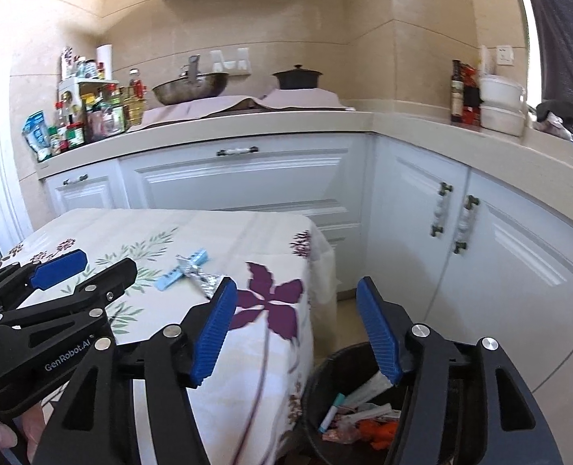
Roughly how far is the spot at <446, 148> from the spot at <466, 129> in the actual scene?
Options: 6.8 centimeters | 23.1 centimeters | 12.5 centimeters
6.8 centimeters
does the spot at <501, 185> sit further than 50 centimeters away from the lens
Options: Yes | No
No
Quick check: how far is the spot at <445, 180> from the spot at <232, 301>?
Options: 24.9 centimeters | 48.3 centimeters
48.3 centimeters
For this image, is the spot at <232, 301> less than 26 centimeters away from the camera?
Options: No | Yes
Yes
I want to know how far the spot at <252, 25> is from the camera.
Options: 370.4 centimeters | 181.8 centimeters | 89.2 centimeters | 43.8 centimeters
89.2 centimeters
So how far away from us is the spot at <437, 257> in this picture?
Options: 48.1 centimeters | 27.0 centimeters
48.1 centimeters
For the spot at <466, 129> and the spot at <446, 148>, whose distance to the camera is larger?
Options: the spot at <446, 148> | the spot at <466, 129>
the spot at <446, 148>
